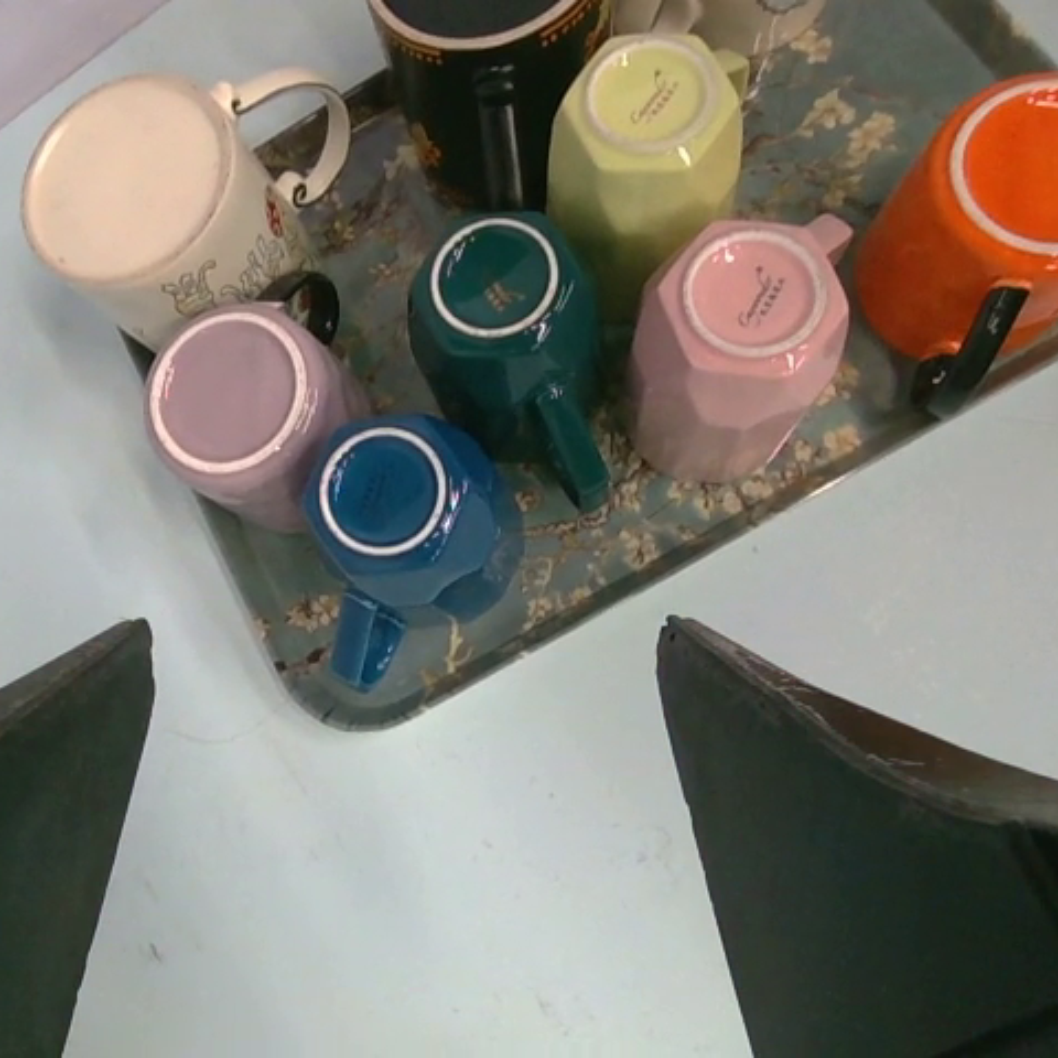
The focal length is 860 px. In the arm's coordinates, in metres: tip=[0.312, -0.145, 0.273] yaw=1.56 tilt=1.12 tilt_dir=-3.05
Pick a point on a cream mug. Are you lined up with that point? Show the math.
Cream mug: pixel (150, 208)
Where the gripper would land if it went straight down: (532, 700)
Gap right in the picture ≈ -0.139 m
Gap up in the picture ≈ 0.199 m
Picture right, in the arm's axes = (cos(yaw), sin(yaw)) = (cos(1.56), sin(1.56)) = (0.011, 1.000)
Picture up, in the arm's axes = (-sin(yaw), cos(yaw)) = (-1.000, 0.011)
Move = gap right * picture right + gap up * picture up = -0.139 * (0.011, 1.000) + 0.199 * (-1.000, 0.011) = (-0.201, -0.137) m
Goal = tip + move = (0.312, -0.145) + (-0.201, -0.137) = (0.111, -0.282) m
Length of the move = sqrt((-0.201)^2 + (-0.137)^2) = 0.243 m
Lined up (within 0.02 m)? 0.243 >= 0.02, so no
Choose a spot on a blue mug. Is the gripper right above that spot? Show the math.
Blue mug: pixel (411, 508)
Where the gripper would land if it went straight down: (532, 700)
Gap right in the picture ≈ -0.030 m
Gap up in the picture ≈ 0.063 m
Picture right, in the arm's axes = (cos(yaw), sin(yaw)) = (cos(1.56), sin(1.56)) = (0.011, 1.000)
Picture up, in the arm's axes = (-sin(yaw), cos(yaw)) = (-1.000, 0.011)
Move = gap right * picture right + gap up * picture up = -0.030 * (0.011, 1.000) + 0.063 * (-1.000, 0.011) = (-0.063, -0.029) m
Goal = tip + move = (0.312, -0.145) + (-0.063, -0.029) = (0.249, -0.174) m
Length of the move = sqrt((-0.063)^2 + (-0.029)^2) = 0.069 m
Lined up (within 0.02 m)? 0.069 >= 0.02, so no
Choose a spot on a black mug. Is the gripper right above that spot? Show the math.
Black mug: pixel (483, 71)
Where the gripper would land if it went straight down: (532, 700)
Gap right in the picture ≈ 0.001 m
Gap up in the picture ≈ 0.242 m
Picture right, in the arm's axes = (cos(yaw), sin(yaw)) = (cos(1.56), sin(1.56)) = (0.011, 1.000)
Picture up, in the arm's axes = (-sin(yaw), cos(yaw)) = (-1.000, 0.011)
Move = gap right * picture right + gap up * picture up = 0.001 * (0.011, 1.000) + 0.242 * (-1.000, 0.011) = (-0.242, 0.004) m
Goal = tip + move = (0.312, -0.145) + (-0.242, 0.004) = (0.070, -0.141) m
Length of the move = sqrt((-0.242)^2 + 0.004^2) = 0.242 m
Lined up (within 0.02 m)? 0.242 >= 0.02, so no
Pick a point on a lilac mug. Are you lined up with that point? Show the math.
Lilac mug: pixel (247, 391)
Where the gripper would land if it went straight down: (532, 700)
Gap right in the picture ≈ -0.104 m
Gap up in the picture ≈ 0.125 m
Picture right, in the arm's axes = (cos(yaw), sin(yaw)) = (cos(1.56), sin(1.56)) = (0.011, 1.000)
Picture up, in the arm's axes = (-sin(yaw), cos(yaw)) = (-1.000, 0.011)
Move = gap right * picture right + gap up * picture up = -0.104 * (0.011, 1.000) + 0.125 * (-1.000, 0.011) = (-0.126, -0.103) m
Goal = tip + move = (0.312, -0.145) + (-0.126, -0.103) = (0.186, -0.248) m
Length of the move = sqrt((-0.126)^2 + (-0.103)^2) = 0.163 m
Lined up (within 0.02 m)? 0.163 >= 0.02, so no
